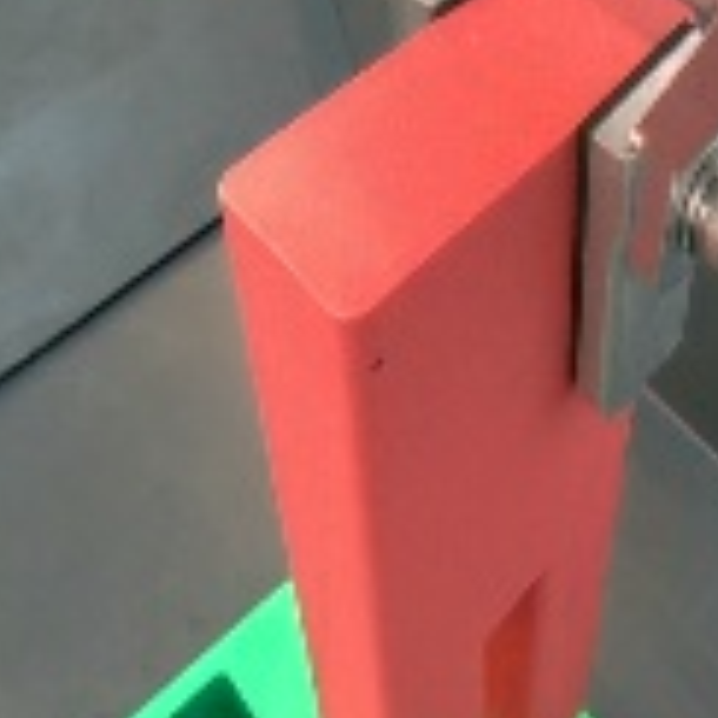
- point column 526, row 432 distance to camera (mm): 138
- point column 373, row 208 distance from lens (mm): 109
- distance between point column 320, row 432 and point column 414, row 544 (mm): 22
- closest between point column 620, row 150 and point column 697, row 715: point column 620, row 150
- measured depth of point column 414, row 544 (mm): 130
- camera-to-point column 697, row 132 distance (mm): 107
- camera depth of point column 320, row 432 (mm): 117
